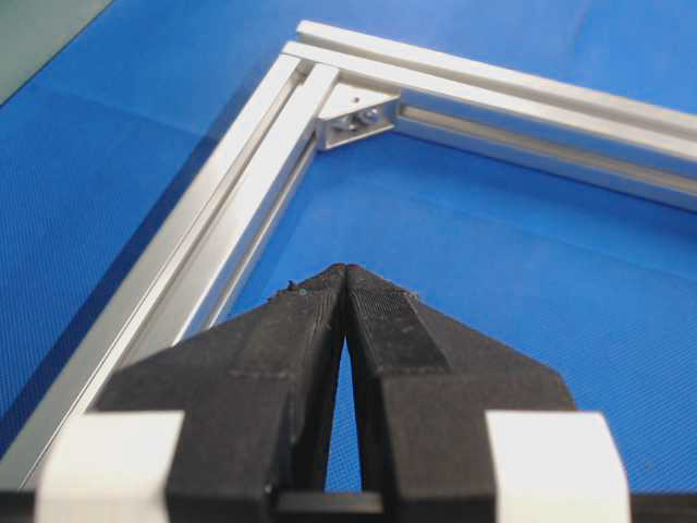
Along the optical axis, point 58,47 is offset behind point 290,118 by 6.8 centimetres.
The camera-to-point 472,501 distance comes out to 6.1 centimetres.
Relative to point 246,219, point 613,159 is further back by 5.2 centimetres.
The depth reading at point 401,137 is 32.2 centimetres.
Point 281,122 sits 28.5 centimetres from the camera.
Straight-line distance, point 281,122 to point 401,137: 6.5 centimetres.
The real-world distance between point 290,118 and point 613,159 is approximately 14.2 centimetres.
